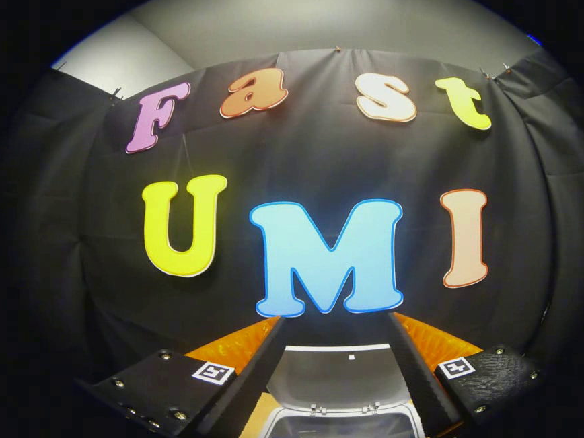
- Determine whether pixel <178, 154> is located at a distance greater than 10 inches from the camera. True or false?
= true
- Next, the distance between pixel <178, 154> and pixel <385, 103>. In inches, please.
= 24.2
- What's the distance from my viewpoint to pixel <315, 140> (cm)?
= 49.8
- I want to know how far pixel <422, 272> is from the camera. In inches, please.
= 16.8
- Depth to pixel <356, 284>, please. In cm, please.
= 43.7
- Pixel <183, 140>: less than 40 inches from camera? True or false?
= true
